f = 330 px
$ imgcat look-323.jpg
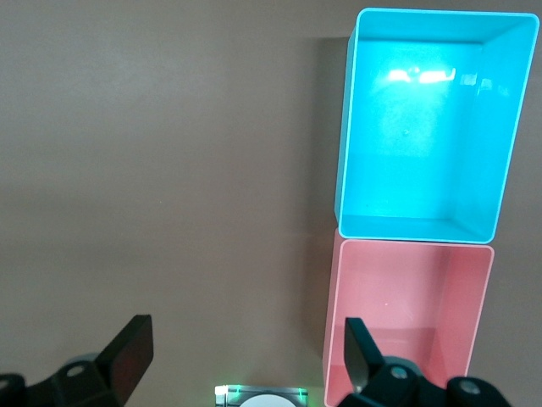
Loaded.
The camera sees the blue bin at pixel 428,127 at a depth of 56.3 centimetres.
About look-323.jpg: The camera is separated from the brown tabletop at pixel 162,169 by 58.5 centimetres.
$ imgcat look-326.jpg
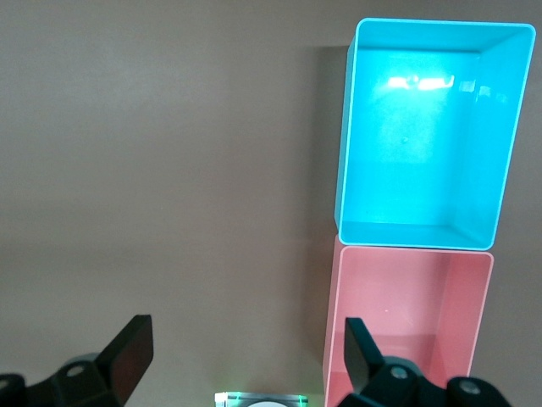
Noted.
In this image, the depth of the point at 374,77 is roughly 55.0 centimetres.
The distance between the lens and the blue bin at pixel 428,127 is 56.5 centimetres.
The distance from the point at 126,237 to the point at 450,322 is 62.7 centimetres.
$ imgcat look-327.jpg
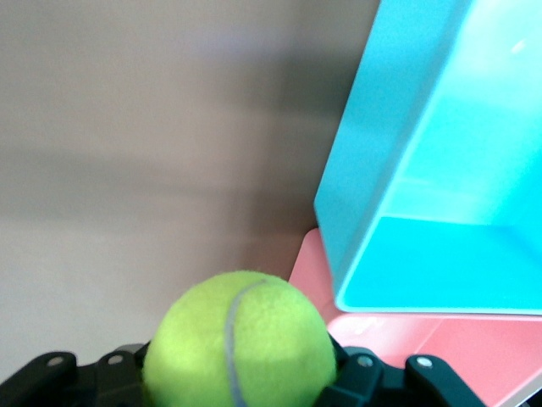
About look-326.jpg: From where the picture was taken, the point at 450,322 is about 60.5 centimetres away.
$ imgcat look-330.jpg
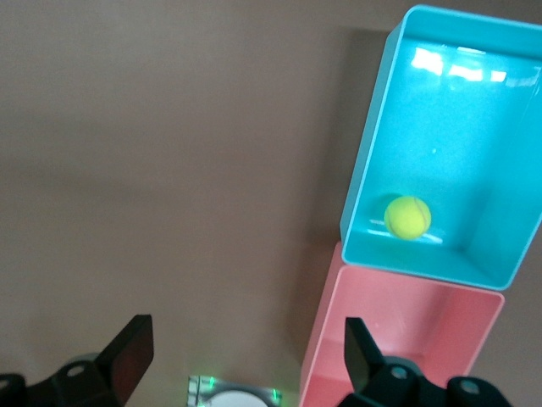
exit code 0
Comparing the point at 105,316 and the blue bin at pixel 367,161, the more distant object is the point at 105,316.
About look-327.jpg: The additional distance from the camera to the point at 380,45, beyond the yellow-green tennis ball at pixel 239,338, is 8.8 centimetres.
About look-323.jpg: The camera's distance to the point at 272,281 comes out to 63.1 centimetres.
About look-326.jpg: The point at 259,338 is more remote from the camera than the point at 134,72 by 10.4 centimetres.
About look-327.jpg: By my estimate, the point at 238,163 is 24.5 centimetres from the camera.
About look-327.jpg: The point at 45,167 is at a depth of 22.4 centimetres.
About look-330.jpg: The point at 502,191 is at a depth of 49.1 centimetres.
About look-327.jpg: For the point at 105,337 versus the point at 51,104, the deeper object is the point at 105,337.
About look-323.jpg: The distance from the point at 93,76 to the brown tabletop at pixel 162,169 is 19.1 centimetres.
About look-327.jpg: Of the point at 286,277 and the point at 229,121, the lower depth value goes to the point at 229,121.
